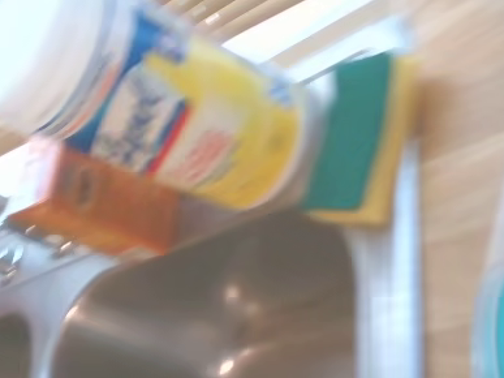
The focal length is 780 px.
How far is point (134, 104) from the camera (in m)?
0.475
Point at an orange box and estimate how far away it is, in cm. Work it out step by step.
Pixel: (76, 197)
Edges: (21, 178), (175, 227)
Span in pixels = sqrt((175 - 21)**2 + (227 - 178)**2) = 162 px
Physical span ~ 12.8 cm
Distance from the camera = focal length * physical span / span in pixels = 780 * 12.8 / 162 = 61.6 cm
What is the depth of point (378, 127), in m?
0.476
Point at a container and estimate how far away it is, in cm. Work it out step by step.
Pixel: (81, 64)
Edges: (107, 160), (177, 20)
Span in pixels = sqrt((177 - 107)**2 + (160 - 20)**2) = 157 px
Physical span ~ 9.9 cm
Distance from the camera = focal length * physical span / span in pixels = 780 * 9.9 / 157 = 49.2 cm
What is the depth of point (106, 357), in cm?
72.4
